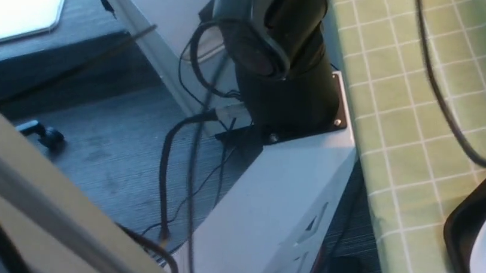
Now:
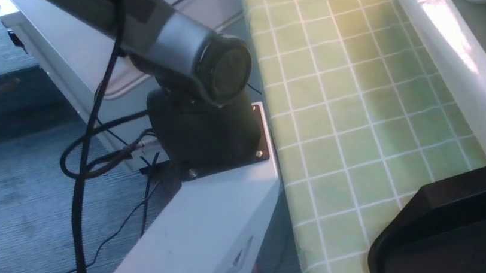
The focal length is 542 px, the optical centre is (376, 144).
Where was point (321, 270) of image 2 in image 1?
[395, 239]
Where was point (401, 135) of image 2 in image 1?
[480, 110]
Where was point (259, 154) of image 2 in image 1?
[337, 122]
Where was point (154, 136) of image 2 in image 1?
[239, 100]
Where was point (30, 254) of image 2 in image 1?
[112, 208]
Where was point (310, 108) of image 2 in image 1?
[388, 79]
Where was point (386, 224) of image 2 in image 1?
[462, 198]
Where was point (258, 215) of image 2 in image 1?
[334, 182]
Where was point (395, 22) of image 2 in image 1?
out of view
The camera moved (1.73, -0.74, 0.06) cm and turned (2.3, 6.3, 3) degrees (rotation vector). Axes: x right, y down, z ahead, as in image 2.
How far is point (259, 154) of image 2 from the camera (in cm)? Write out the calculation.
Same point in image 1: (337, 122)
Lens distortion: small
Without the rotation = (337, 122) rotated by (-2.3, -6.3, -3) degrees = (276, 147)
Disparity in x = 276 - 259 = 17 px
Pixels from centre = 276 - 376 = -100 px
Depth = (focal length * move right - pixels from centre * move ahead) / disparity = (542 * 1.73 - (-100) * 0.06) / 17 = (937.66 - (-6)) / 17 = 943.66 / 17 = 55.5 cm
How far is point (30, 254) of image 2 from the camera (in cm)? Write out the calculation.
Same point in image 1: (112, 208)
Lens distortion: small
Without the rotation = (112, 208) rotated by (-2.3, -6.3, -3) degrees = (36, 251)
Disparity in x = 36 - 30 = 6 px, too small to triangulate
Depth ~ 146.6 cm
